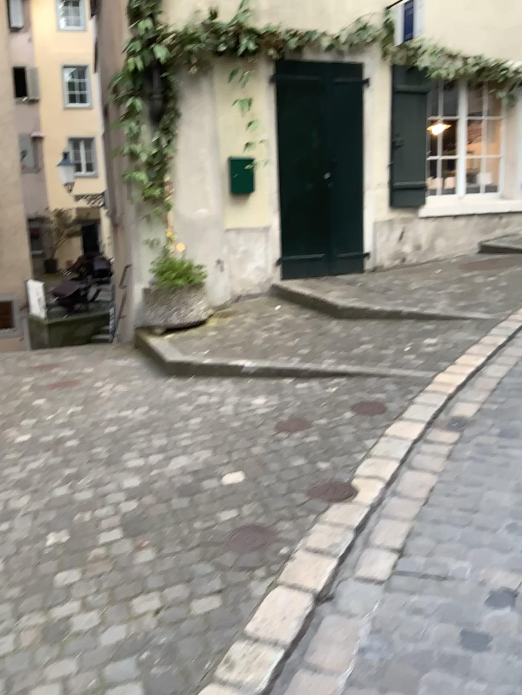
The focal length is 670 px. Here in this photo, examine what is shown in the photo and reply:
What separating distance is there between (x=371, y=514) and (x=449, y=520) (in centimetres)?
30

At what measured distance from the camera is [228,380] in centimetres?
466

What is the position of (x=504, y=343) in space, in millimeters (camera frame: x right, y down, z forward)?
(1685, -25, 4599)

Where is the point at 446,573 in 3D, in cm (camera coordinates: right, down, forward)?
(62, 76, 227)

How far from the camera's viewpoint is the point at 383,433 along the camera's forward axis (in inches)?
133

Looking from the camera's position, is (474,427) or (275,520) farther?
(474,427)

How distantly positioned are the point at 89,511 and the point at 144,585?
665 millimetres

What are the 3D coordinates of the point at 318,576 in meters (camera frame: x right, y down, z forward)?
(0.19, 0.77, 2.27)

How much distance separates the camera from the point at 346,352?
4.81 metres

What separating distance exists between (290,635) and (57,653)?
0.70 meters

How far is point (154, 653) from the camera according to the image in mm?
1968

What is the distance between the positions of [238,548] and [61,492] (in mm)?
1040

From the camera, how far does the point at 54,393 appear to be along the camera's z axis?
4.86 metres

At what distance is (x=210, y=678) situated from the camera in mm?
1857

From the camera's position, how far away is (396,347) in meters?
4.76

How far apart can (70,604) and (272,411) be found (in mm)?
1834

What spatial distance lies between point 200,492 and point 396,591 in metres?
1.02

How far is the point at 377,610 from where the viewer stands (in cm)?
213

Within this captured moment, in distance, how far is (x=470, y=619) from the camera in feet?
6.69
